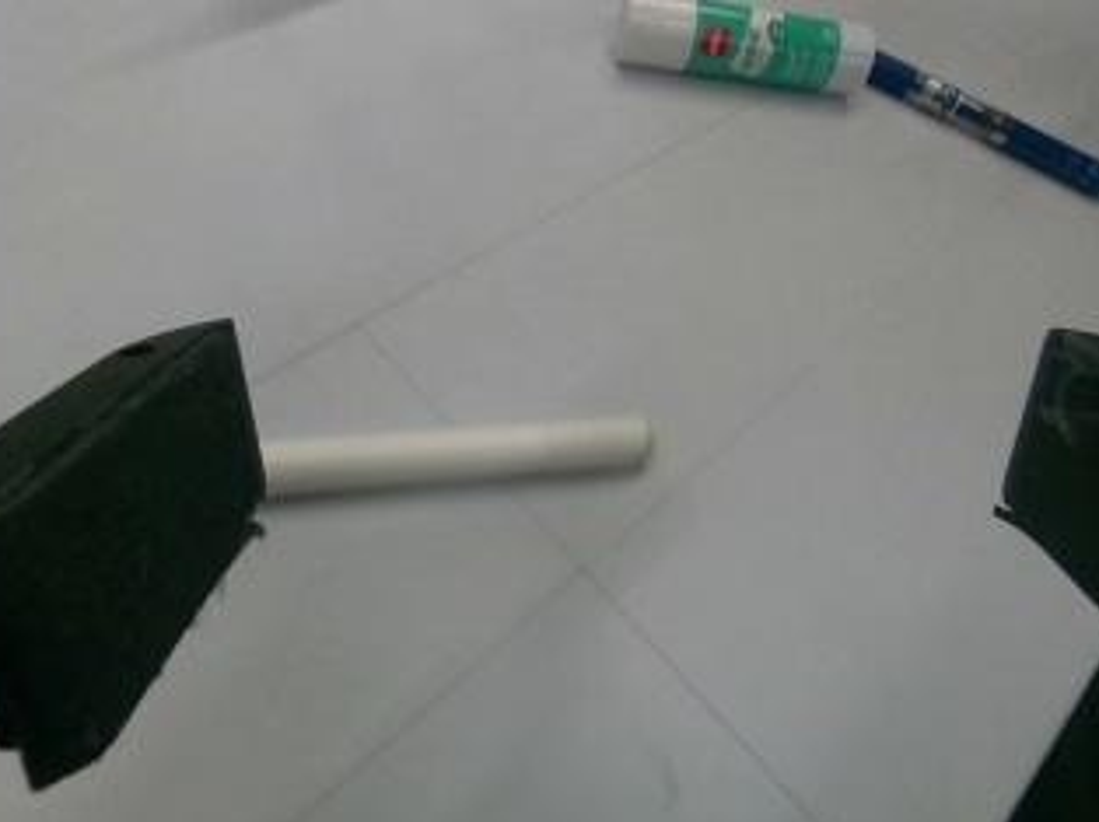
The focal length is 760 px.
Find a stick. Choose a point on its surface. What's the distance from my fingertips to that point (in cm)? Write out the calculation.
Where the fingertips would meet: pixel (614, 387), depth ~ 10.8 cm
Stick: pixel (463, 456), depth ~ 18.9 cm
Ahead = object depth - fingertip depth = 18.9 - 10.8 = 8.1 cm
Right of the fingertips ~ -3.4 cm
Down from the fingertips ~ 1.4 cm
Total distance = sqrt(ahead**2 + right**2 + down**2) = sqrt(8.1**2 + (-3.4)**2 + 1.4**2) = 8.9 cm
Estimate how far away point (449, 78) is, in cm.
26.9
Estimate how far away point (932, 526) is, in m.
0.212
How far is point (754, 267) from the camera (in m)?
0.249
